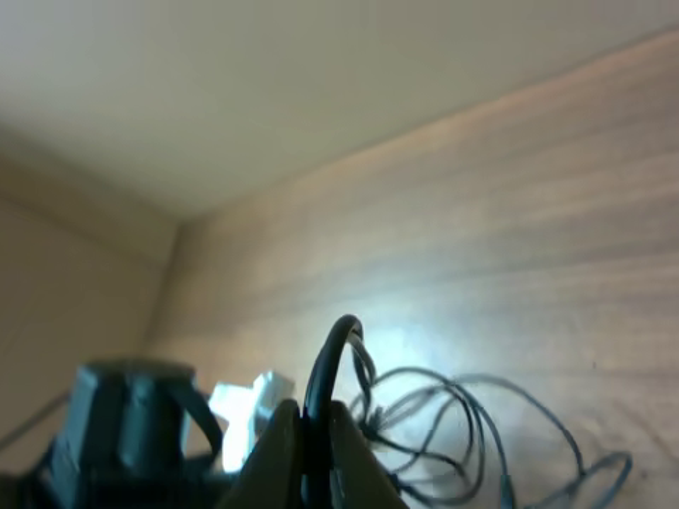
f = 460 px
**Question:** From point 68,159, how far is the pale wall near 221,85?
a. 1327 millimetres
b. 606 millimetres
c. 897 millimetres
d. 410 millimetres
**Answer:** d

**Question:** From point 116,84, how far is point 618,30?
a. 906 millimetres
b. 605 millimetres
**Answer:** b

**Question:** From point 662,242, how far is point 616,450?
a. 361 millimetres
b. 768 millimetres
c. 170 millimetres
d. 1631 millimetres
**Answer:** c

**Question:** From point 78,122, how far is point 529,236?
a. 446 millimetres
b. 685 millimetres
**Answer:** b

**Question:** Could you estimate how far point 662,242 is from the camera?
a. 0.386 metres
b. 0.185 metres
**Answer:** a

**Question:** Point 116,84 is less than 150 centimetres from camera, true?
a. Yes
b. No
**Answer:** a

